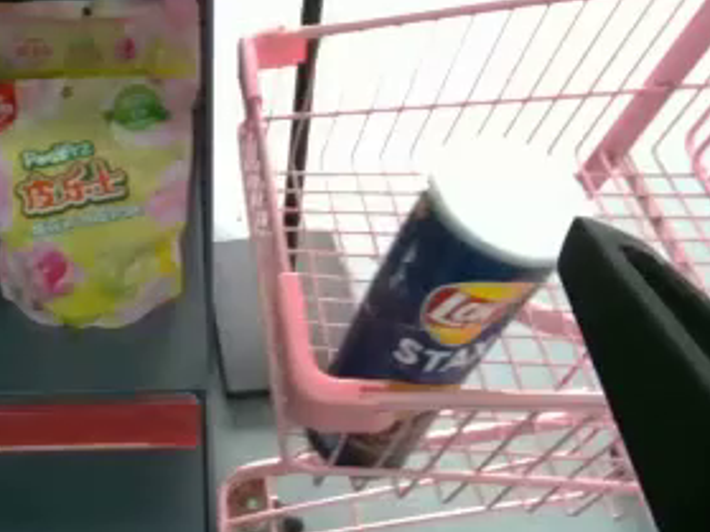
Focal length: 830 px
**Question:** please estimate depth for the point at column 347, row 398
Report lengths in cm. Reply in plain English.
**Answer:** Depth: 38.0 cm.

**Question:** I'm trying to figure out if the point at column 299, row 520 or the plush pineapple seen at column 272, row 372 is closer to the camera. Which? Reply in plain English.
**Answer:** I'd need a view that shows the plush pineapple, and this one doesn't.

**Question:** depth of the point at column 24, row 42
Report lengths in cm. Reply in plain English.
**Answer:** Estimated at 59.5 cm.

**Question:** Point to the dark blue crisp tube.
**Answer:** column 444, row 311

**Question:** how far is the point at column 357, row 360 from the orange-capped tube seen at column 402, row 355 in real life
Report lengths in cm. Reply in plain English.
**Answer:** I don't see any orange-capped tube in this image.

